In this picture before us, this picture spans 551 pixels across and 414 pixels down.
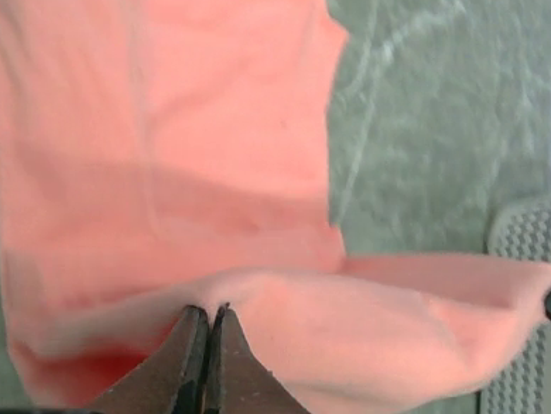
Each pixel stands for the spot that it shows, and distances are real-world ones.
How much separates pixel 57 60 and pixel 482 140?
1.514 feet

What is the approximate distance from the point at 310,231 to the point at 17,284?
20.3 cm

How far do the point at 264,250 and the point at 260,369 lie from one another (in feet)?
0.838

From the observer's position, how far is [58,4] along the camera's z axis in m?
0.260

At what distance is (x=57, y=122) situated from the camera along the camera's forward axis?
26.0 cm

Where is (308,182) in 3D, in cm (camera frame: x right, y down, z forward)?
(2.2, -1.6, 38.8)

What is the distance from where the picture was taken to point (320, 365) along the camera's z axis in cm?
19.3

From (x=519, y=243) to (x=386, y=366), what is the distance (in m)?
0.410

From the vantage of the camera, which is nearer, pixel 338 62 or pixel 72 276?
pixel 72 276

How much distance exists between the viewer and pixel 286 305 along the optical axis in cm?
19.3

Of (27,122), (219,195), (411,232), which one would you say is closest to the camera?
(27,122)

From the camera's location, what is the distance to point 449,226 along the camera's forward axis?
545 mm

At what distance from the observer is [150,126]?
296 millimetres

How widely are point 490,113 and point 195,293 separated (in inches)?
20.81

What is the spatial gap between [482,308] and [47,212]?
0.206 meters

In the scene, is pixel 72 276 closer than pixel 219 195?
Yes

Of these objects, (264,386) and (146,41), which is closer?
(264,386)

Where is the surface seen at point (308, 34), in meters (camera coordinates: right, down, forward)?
(0.022, -0.116, 0.386)

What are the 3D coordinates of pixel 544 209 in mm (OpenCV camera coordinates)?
(261, 4, 557)

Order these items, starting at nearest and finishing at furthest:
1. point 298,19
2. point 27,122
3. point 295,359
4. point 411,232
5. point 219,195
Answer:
1. point 295,359
2. point 27,122
3. point 219,195
4. point 298,19
5. point 411,232

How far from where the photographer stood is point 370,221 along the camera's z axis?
0.452 meters

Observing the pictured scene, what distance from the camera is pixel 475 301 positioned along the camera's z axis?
0.865ft

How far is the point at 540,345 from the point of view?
0.528 m
